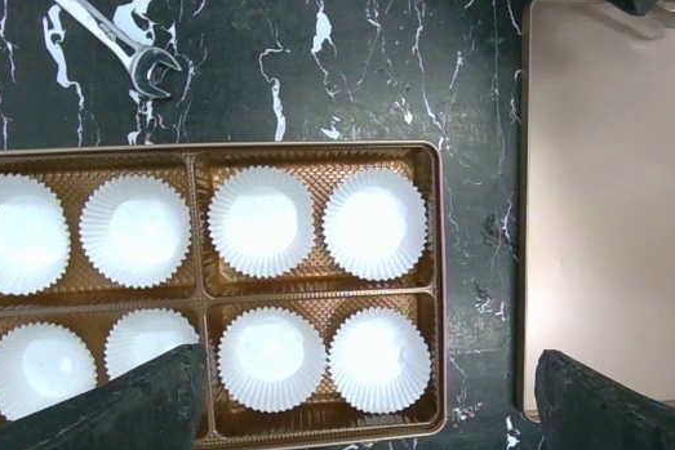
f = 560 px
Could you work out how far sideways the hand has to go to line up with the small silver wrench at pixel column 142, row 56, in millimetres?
157 mm to the left or so.
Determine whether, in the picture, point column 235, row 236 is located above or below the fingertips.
In the picture, point column 235, row 236 is above the fingertips.
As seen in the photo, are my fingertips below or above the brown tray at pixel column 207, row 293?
The fingertips appear below the brown tray at pixel column 207, row 293 in the photo.
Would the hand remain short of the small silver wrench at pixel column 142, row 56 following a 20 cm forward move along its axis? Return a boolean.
true
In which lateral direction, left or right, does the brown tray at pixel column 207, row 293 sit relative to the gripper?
Should be left.
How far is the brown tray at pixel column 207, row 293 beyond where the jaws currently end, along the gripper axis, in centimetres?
Roughly 15.1 cm.
